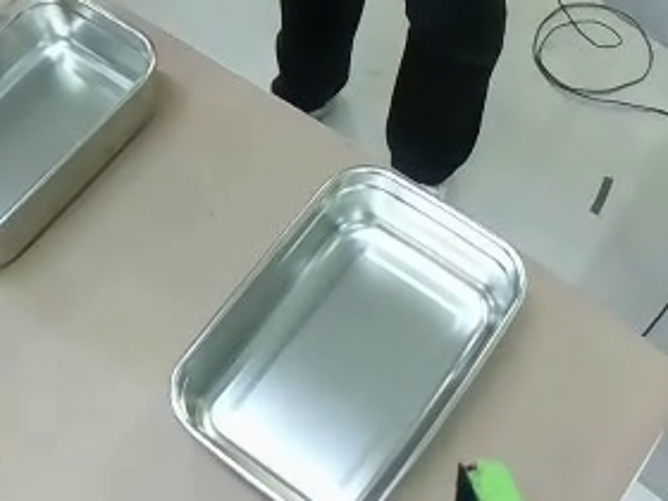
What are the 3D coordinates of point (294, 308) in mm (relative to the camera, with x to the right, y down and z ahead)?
(-23, 34, 509)

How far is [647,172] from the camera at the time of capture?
1614 millimetres

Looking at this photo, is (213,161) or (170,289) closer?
(170,289)

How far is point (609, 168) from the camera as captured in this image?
5.301 ft

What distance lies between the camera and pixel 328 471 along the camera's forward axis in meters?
0.47

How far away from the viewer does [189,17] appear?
1.78 metres

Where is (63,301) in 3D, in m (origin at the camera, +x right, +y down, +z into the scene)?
(-0.165, 0.032, 0.509)

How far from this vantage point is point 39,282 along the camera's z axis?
51.3 centimetres

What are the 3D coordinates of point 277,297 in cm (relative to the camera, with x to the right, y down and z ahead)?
(-3.2, 2.7, 49.7)

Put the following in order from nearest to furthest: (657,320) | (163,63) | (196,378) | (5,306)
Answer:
(196,378) → (5,306) → (163,63) → (657,320)

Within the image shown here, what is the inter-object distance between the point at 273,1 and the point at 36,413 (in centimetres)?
146.5

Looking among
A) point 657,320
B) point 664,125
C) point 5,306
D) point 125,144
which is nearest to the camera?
point 5,306

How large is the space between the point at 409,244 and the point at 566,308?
105mm

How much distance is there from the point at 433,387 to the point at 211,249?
6.25 inches

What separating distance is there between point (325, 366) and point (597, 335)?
0.17 metres

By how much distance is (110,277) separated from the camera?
1.693 ft

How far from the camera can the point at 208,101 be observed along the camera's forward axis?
1.885 ft

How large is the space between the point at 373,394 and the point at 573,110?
4.299 ft

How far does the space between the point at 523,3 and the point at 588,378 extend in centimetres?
144.6

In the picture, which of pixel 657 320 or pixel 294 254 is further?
pixel 657 320

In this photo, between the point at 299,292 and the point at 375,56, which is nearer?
the point at 299,292

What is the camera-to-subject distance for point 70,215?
53.4 cm

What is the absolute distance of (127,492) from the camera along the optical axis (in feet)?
1.51
